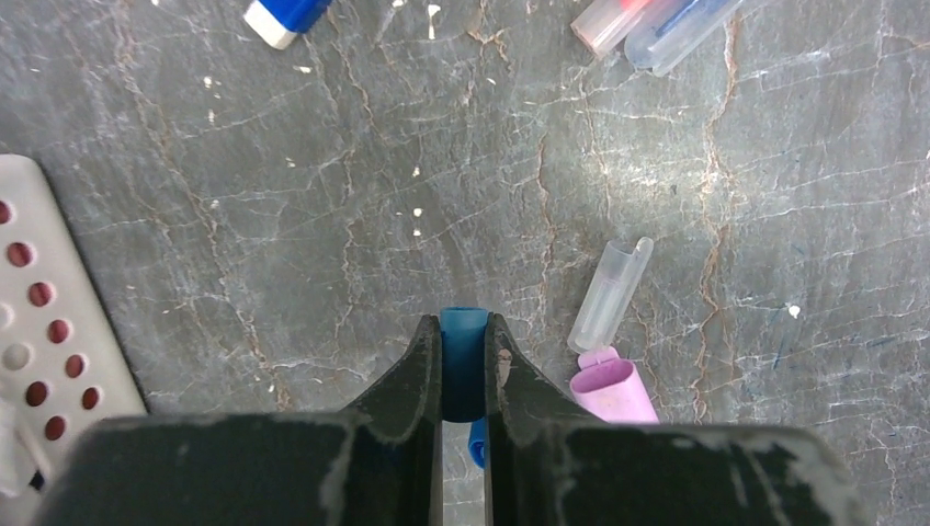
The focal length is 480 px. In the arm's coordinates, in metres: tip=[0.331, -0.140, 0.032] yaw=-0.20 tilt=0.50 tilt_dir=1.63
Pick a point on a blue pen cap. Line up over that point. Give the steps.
Blue pen cap: at (465, 369)
Where the gripper would land: (475, 292)
Gap right in the picture ≈ 0.004 m
Gap up in the picture ≈ 0.006 m, ignoring height (the point only appears below the landing spot because of the viewpoint)
Picture right, in the arm's axes = (cos(yaw), sin(yaw)) = (cos(-0.20), sin(-0.20)) = (0.980, -0.199)
Picture up, in the arm's axes = (-sin(yaw), cos(yaw)) = (0.199, 0.980)
Move = gap right * picture right + gap up * picture up = 0.004 * (0.980, -0.199) + 0.006 * (0.199, 0.980) = (0.005, 0.005) m
New position = tip + move = (0.331, -0.140) + (0.005, 0.005) = (0.336, -0.135) m
Length of the move = sqrt(0.005^2 + 0.005^2) = 0.007 m
Already lined up (within 0.02 m)? 0.007 < 0.02, so yes
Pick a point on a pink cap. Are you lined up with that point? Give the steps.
Pink cap: at (615, 391)
Where the gripper would land: (475, 292)
Gap right in the picture ≈ 0.049 m
Gap up in the picture ≈ -0.027 m
Picture right, in the arm's axes = (cos(yaw), sin(yaw)) = (cos(-0.20), sin(-0.20)) = (0.980, -0.199)
Picture up, in the arm's axes = (-sin(yaw), cos(yaw)) = (0.199, 0.980)
Move = gap right * picture right + gap up * picture up = 0.049 * (0.980, -0.199) + (-0.027) * (0.199, 0.980) = (0.043, -0.036) m
New position = tip + move = (0.331, -0.140) + (0.043, -0.036) = (0.374, -0.176) m
Length of the move = sqrt(0.043^2 + (-0.036)^2) = 0.056 m
Lined up (within 0.02 m)? 0.056 >= 0.02, so no
